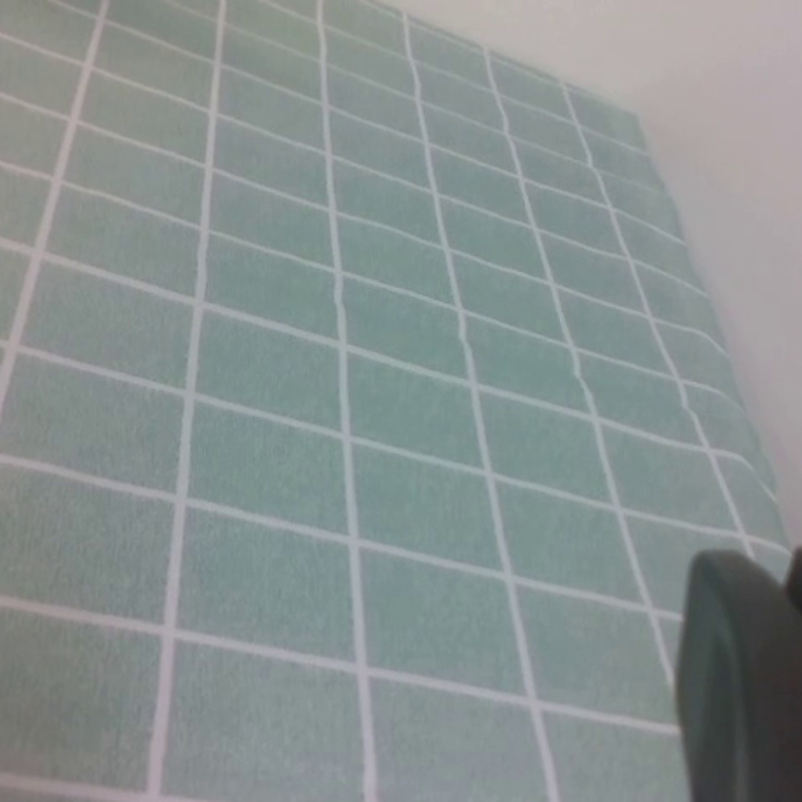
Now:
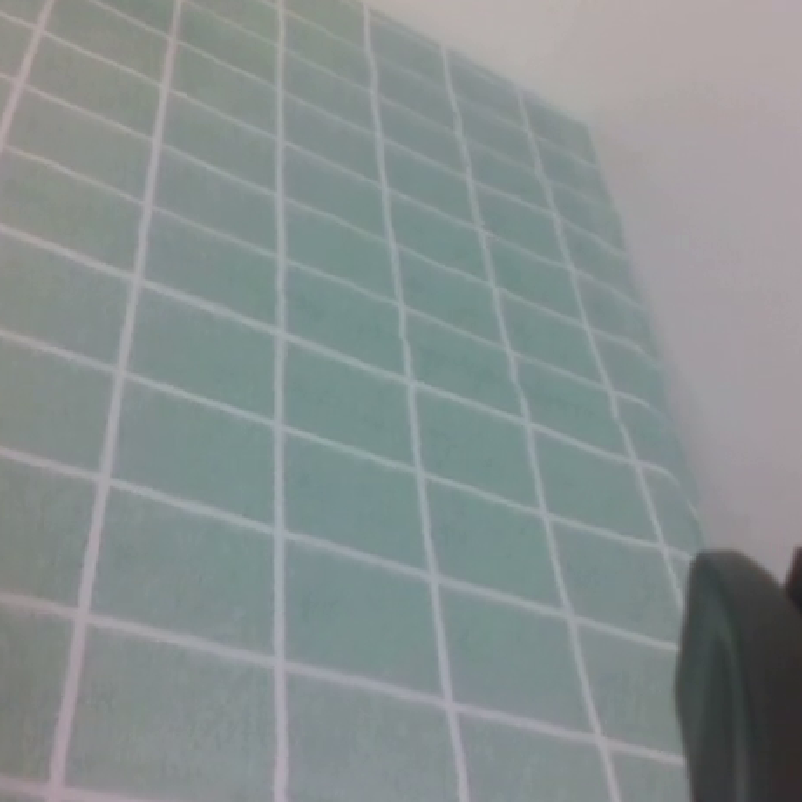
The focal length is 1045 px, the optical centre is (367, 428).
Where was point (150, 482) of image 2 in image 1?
[225, 499]
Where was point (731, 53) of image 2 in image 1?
out of view
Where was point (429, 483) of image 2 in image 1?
[499, 485]
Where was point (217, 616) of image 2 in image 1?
[298, 627]
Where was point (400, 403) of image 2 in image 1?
[464, 407]
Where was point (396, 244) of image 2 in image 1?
[451, 249]
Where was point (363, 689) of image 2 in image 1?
[446, 692]
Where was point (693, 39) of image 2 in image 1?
out of view
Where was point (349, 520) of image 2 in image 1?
[421, 525]
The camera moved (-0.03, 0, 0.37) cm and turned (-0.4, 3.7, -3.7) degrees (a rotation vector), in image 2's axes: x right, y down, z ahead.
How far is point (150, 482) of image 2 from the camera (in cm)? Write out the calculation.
In image 1: (225, 499)
Lens distortion: small
Without the rotation = (225, 499) rotated by (0.4, -3.7, 3.7) degrees = (152, 481)
Parallax in x = 152 - 150 = 2 px, too small to triangulate
Depth: about 29.9 cm
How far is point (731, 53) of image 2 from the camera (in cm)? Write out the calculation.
In image 1: out of view, so can't triangulate
Depth: about 55.0 cm
